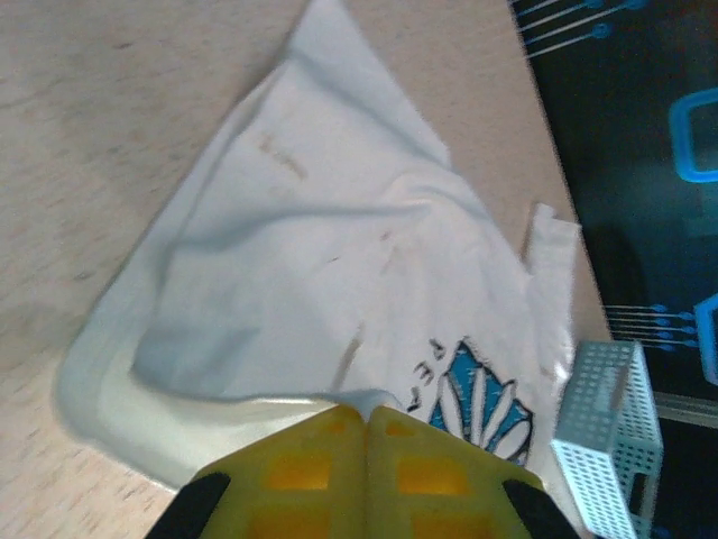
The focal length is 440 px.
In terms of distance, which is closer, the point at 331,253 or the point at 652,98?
the point at 331,253

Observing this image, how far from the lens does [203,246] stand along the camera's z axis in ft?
0.820

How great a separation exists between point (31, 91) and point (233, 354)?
16.4 cm

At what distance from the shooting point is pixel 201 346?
0.249 metres

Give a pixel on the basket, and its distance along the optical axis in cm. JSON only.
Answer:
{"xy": [601, 438], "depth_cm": 57.3}

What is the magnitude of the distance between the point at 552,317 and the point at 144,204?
572mm

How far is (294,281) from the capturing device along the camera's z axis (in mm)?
297

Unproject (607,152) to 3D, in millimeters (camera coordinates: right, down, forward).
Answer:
(363, -170, 632)

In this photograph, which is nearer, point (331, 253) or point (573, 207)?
point (331, 253)

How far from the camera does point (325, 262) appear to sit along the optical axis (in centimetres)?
31.7

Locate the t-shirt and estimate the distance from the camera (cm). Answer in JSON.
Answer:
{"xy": [313, 236], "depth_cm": 30.9}

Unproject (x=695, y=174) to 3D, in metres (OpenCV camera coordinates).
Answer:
(0.461, -0.129, 0.592)

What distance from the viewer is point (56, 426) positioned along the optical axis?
199 millimetres

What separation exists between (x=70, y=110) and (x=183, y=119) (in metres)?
0.055

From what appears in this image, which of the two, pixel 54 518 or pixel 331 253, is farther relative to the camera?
pixel 331 253

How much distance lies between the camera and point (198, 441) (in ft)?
0.811

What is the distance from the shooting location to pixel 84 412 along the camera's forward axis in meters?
0.207

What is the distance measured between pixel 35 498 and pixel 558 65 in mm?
681

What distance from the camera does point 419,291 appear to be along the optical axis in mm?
399
